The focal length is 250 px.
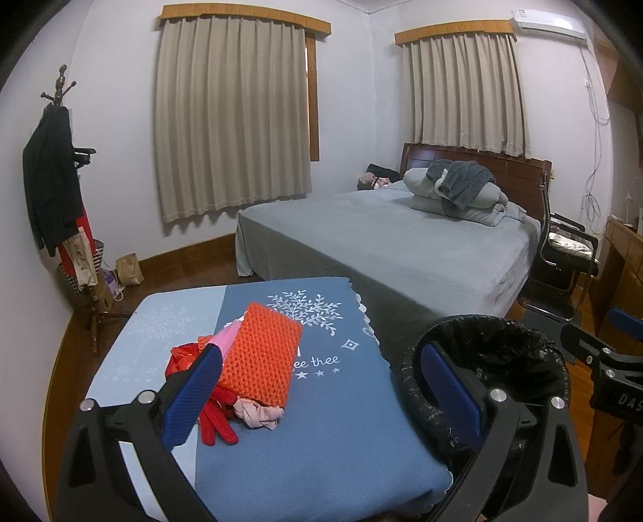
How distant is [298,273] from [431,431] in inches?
41.38

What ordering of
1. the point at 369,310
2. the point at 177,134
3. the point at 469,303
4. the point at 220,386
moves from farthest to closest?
1. the point at 177,134
2. the point at 369,310
3. the point at 469,303
4. the point at 220,386

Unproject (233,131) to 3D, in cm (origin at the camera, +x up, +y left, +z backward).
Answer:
(129.0, 79.9, -186.2)

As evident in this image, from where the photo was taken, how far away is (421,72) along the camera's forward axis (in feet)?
6.461

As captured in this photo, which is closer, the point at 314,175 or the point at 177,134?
the point at 177,134

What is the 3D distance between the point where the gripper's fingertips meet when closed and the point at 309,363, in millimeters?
297

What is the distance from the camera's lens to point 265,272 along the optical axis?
1.652 meters

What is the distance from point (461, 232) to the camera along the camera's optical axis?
3.914ft

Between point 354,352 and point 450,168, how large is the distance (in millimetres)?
1465

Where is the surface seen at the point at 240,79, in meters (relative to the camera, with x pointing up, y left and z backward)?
(1.795, 0.743, -1.655)

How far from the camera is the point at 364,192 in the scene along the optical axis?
88.74 inches

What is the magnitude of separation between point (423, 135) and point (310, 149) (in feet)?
4.352

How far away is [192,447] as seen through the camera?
0.787 feet

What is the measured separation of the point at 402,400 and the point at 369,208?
5.019 feet

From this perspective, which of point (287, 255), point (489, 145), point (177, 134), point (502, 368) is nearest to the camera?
point (502, 368)

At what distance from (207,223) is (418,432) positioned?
7.539ft

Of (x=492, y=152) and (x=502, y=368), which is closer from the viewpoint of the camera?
(x=502, y=368)

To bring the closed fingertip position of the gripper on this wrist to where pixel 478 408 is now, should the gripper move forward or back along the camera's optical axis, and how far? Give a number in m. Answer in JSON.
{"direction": "back", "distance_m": 0.070}

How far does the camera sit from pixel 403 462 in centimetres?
23.0

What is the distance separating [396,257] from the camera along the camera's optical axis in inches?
34.78

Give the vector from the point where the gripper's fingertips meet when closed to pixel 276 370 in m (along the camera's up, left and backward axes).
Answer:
(-0.103, 0.064, -0.199)

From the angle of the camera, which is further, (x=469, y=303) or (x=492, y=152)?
(x=492, y=152)

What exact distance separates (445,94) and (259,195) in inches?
91.45

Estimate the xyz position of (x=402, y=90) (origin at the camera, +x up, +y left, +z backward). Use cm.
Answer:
(225.5, -100.4, -229.7)

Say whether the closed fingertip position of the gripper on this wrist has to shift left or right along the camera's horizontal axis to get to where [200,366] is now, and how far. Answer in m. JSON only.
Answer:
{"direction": "left", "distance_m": 0.050}

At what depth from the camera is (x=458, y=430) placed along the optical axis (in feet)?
0.220

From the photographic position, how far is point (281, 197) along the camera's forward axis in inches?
96.83
